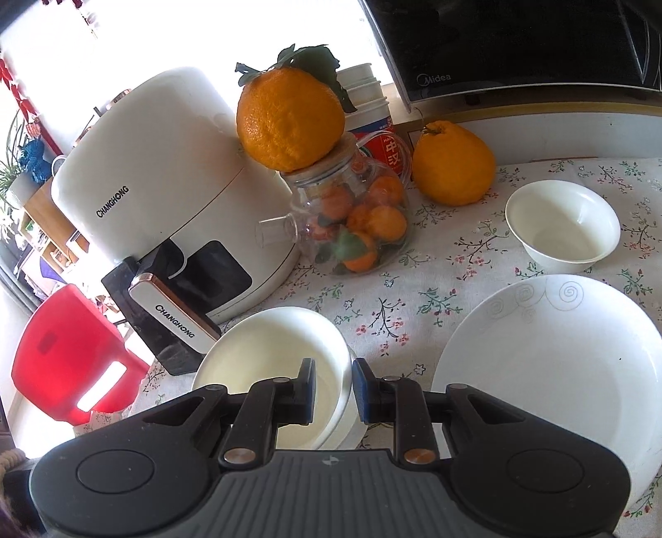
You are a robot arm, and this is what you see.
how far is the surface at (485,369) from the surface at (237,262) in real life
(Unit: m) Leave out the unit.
0.258
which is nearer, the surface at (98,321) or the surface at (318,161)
surface at (318,161)
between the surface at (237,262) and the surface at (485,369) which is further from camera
surface at (237,262)
